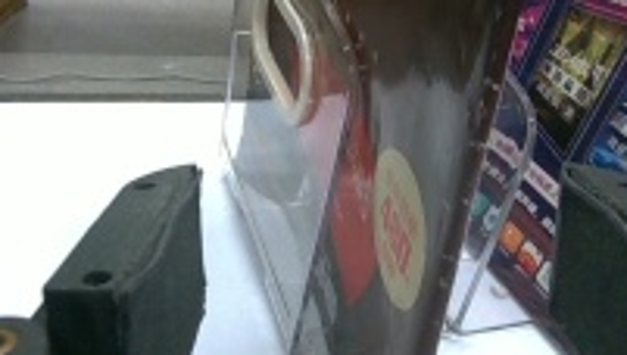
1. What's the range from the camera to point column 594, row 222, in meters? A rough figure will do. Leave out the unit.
0.09
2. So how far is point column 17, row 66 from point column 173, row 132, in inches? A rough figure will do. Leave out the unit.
56
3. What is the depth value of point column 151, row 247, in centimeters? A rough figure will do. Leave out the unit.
8
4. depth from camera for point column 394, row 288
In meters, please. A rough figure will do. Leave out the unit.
0.20
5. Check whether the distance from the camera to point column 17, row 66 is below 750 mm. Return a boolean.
False
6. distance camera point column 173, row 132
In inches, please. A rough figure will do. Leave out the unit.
16
